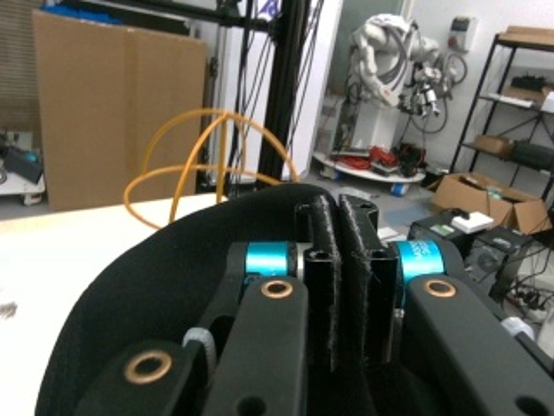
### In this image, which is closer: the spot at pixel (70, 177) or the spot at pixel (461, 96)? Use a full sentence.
From the camera's viewpoint, the closer of the spot at pixel (70, 177) and the spot at pixel (461, 96) is the spot at pixel (70, 177).

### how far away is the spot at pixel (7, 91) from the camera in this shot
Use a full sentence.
Looking through the camera, the spot at pixel (7, 91) is about 7.3 feet away.

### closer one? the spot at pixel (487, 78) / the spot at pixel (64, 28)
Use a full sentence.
In the comparison between the spot at pixel (487, 78) and the spot at pixel (64, 28), the closer to the camera is the spot at pixel (64, 28).

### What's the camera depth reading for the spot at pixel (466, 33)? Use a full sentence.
The distance between the lens and the spot at pixel (466, 33) is 10.0 feet.

